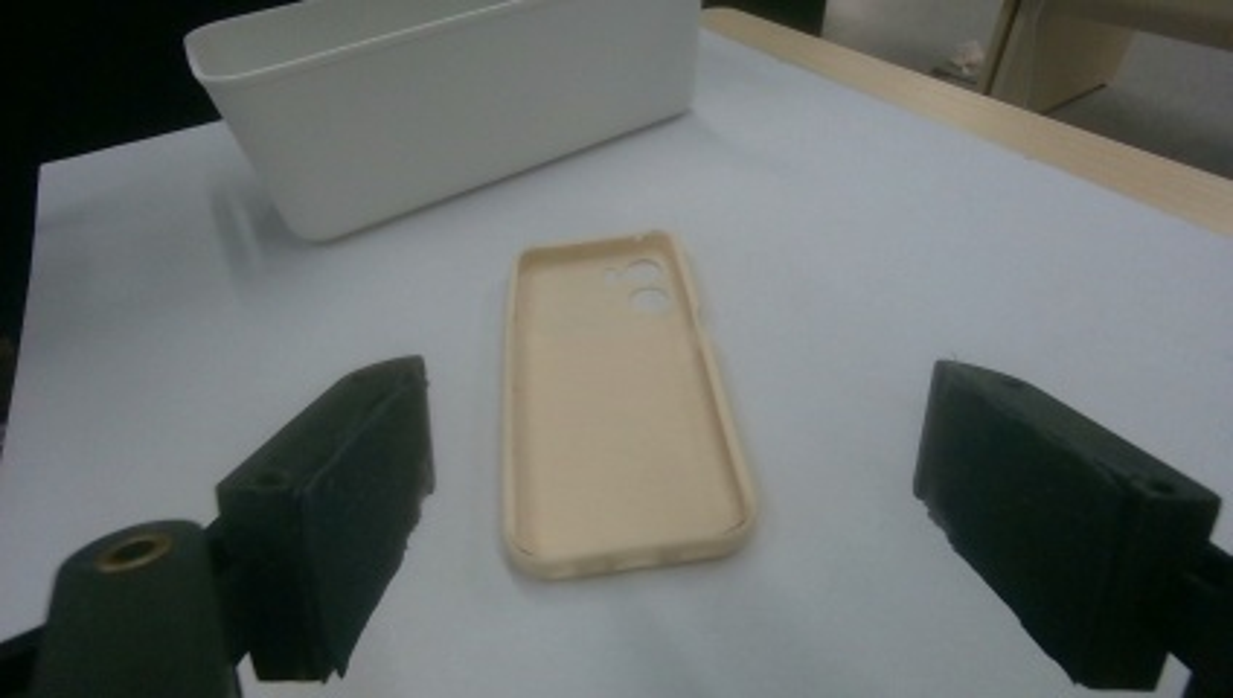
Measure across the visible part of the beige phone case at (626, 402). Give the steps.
True size: about 8.3 cm
Opposite edges: (505, 419), (721, 390)
Size in pixels = sqrt((721 - 505)^2 + (419 - 390)^2) = 218 px
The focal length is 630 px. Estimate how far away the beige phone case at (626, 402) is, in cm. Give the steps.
Depth = focal length * true size / size in pixels = 630 * 8.3 / 218 = 24.0 cm
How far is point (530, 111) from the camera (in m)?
0.35
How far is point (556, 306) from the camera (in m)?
0.29
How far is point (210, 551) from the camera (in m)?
0.06
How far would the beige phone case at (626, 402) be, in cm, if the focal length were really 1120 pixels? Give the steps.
Depth = focal length * true size / size in pixels = 1120 * 8.3 / 218 = 42.6 cm
